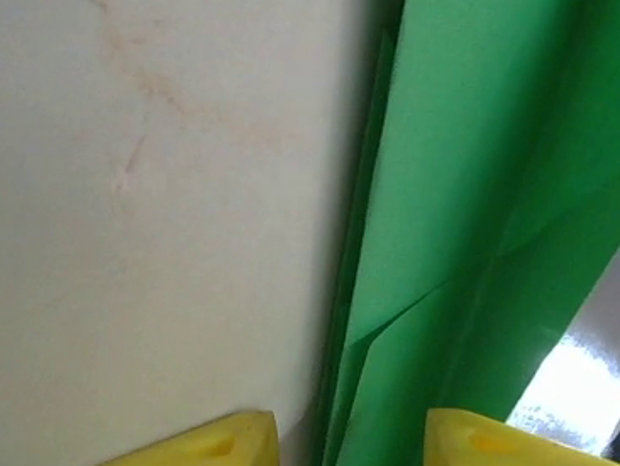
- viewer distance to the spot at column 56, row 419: 0.071 meters.
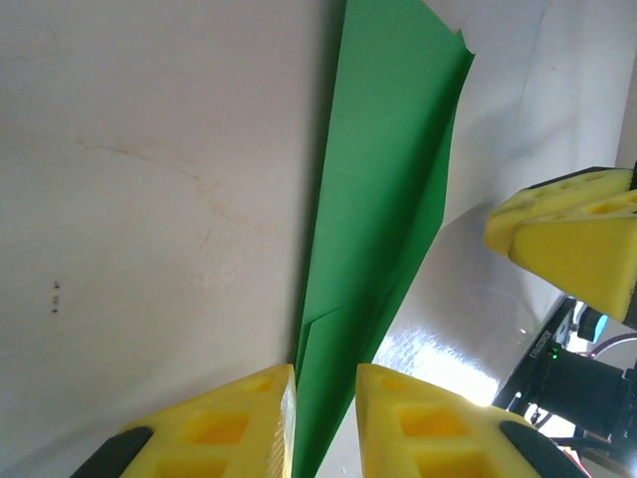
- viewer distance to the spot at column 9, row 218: 0.070 meters.
